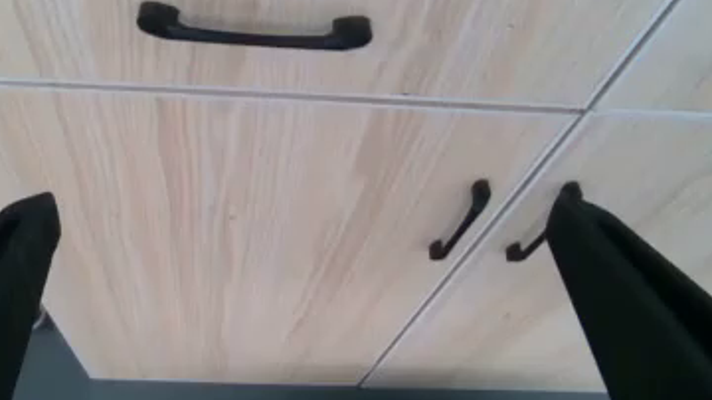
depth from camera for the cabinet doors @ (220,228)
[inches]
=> 23 inches
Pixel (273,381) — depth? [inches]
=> 40 inches
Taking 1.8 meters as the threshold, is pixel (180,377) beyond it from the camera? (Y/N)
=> N
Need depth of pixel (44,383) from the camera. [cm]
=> 98 centimeters
